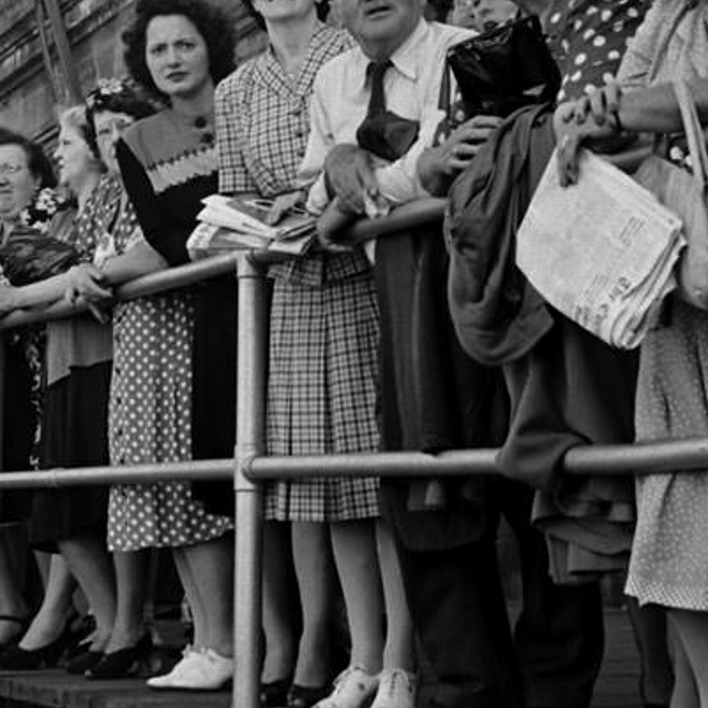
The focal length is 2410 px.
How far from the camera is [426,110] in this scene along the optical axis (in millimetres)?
5213

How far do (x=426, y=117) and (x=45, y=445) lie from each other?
2450 mm

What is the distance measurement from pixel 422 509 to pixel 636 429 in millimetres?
812

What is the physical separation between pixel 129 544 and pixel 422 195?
183 cm

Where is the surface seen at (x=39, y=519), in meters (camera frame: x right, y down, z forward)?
(-0.89, 0.47, 6.87)

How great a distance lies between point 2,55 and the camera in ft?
72.8

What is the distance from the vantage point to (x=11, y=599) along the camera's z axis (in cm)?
791

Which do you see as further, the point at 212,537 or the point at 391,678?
the point at 212,537

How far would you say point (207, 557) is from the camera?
629 cm

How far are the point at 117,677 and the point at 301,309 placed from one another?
61.8 inches

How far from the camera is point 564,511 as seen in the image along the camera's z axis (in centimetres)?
425

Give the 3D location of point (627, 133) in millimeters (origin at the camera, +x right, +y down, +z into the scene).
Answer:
(449, -362, 3956)

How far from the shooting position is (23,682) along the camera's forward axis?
665 cm

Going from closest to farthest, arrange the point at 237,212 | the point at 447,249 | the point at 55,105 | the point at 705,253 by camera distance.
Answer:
the point at 705,253 → the point at 447,249 → the point at 237,212 → the point at 55,105

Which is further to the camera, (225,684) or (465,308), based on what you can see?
(225,684)

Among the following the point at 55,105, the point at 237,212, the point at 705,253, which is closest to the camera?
the point at 705,253

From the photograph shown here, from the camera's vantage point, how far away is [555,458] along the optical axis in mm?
4150

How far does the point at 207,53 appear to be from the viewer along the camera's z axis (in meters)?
6.64

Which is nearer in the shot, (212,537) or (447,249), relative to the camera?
(447,249)

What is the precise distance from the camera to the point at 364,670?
17.4 ft

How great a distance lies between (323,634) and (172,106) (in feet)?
5.70

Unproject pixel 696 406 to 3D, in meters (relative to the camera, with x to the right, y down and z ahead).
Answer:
(0.56, 0.09, 3.98)

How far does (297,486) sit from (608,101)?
1.78 meters
